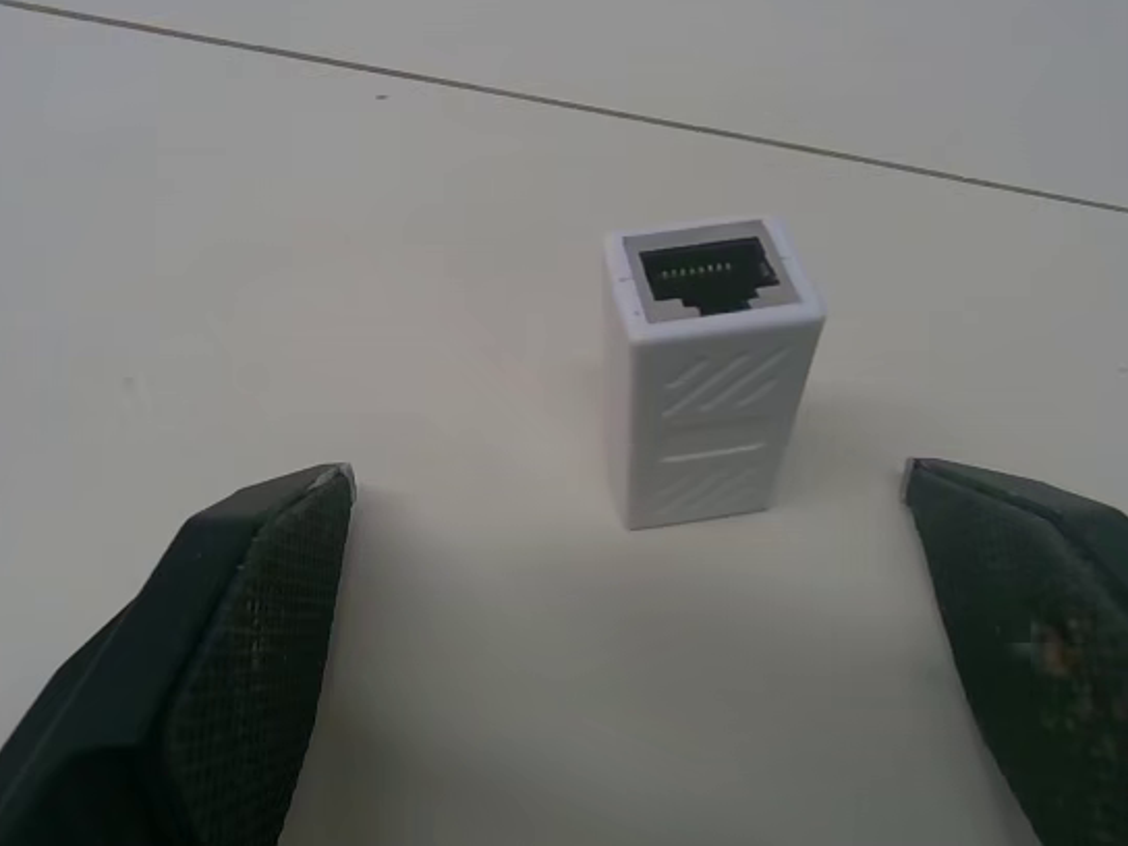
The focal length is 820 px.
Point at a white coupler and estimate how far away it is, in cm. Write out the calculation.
Location: (712, 401)
Opposite edges: (627, 379), (809, 365)
Apparent span = √((809 - 627)² + (379 - 365)²) = 183 px
Real span ≈ 1.9 cm
Distance from the camera = focal length · real span / apparent span = 820 · 1.9 / 183 = 8.5 cm
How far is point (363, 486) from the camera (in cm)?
10.4
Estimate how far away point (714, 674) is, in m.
0.091
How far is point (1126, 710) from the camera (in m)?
0.062
